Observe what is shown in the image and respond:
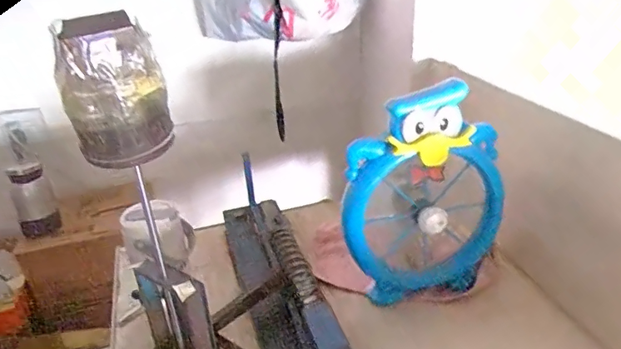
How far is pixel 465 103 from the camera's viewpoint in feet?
2.551

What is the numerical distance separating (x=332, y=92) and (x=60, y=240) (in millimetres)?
743

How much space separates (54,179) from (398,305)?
1011 mm

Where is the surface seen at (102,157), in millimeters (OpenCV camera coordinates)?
(-130, -11, 312)

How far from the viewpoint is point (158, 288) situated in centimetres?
41.3

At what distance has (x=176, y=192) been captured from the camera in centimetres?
152.6

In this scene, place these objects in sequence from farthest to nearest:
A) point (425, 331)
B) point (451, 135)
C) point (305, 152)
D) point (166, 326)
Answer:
1. point (305, 152)
2. point (425, 331)
3. point (451, 135)
4. point (166, 326)

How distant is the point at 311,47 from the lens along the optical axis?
3.522 ft

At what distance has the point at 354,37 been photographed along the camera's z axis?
111.9 centimetres

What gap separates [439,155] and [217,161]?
889mm

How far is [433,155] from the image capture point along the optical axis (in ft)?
2.151

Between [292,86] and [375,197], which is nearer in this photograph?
[375,197]

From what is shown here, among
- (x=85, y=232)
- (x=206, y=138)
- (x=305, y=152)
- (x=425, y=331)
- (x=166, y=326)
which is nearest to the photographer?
(x=166, y=326)

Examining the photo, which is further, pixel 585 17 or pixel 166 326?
pixel 585 17

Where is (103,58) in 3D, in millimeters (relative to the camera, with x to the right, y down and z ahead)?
(-117, -65, 280)

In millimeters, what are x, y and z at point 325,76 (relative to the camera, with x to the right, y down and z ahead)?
(37, -239, 1212)

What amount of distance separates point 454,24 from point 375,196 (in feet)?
1.969

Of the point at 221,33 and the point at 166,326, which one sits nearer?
the point at 166,326

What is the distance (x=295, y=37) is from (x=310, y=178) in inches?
24.89

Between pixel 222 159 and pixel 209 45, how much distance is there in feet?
1.427

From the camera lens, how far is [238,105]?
4.013ft

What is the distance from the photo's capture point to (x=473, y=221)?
2.436ft

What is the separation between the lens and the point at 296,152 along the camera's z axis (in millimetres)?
1466
